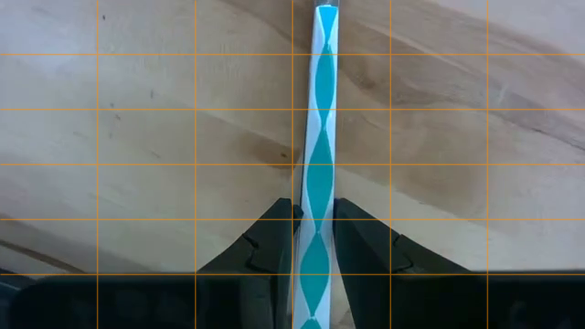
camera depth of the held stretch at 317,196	9.8 cm.
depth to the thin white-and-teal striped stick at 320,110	9.2 cm.
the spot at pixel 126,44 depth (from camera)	9.1 cm.
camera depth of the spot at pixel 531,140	9.6 cm.
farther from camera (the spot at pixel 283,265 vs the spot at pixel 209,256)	The spot at pixel 209,256.
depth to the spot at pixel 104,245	11.6 cm.
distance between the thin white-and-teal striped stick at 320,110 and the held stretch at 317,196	2.8 cm.
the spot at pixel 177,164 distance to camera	10.4 cm.
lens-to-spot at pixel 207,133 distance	10.0 cm.
